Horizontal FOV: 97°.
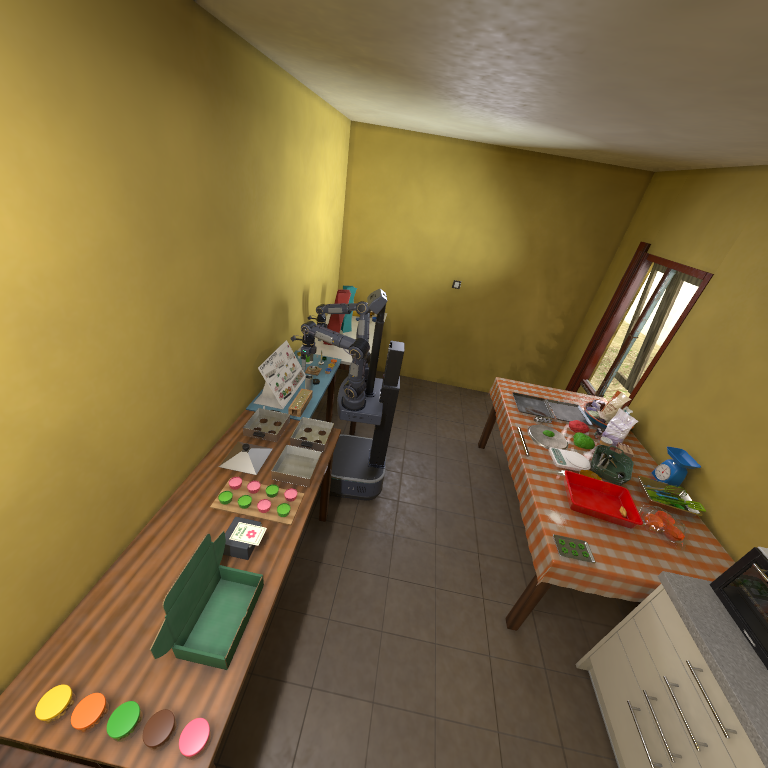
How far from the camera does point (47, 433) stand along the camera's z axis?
2.928ft

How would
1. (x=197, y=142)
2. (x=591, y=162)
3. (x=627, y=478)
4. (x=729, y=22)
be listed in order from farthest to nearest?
(x=591, y=162)
(x=627, y=478)
(x=197, y=142)
(x=729, y=22)

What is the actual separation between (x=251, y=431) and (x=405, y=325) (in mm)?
2544

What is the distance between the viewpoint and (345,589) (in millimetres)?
2019

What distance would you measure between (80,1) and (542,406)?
294.6 centimetres

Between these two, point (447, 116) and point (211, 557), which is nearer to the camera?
point (211, 557)

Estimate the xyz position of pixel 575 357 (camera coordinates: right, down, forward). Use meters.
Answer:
(2.090, -0.289, 3.685)

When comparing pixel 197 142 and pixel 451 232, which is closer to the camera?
pixel 197 142

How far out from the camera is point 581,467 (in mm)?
2078

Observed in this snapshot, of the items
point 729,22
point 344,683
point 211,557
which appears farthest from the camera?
point 344,683

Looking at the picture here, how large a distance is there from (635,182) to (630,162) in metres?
0.42

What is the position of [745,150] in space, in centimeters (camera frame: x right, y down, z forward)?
(185.0, -119.5, 172.8)

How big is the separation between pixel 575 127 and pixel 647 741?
2904mm

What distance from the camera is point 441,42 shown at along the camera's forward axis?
1070 mm

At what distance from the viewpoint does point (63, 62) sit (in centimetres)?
76.2

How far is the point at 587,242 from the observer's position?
10.824 feet

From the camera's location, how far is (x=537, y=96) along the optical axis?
4.735 ft

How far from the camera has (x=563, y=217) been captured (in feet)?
10.57

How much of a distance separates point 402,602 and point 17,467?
1895mm

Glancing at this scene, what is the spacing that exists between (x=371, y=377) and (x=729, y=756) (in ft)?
6.74

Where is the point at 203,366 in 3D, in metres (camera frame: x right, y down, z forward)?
(-0.822, -0.080, 1.538)

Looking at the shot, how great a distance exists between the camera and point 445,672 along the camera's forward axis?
174.6cm

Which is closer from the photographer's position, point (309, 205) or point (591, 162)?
point (309, 205)
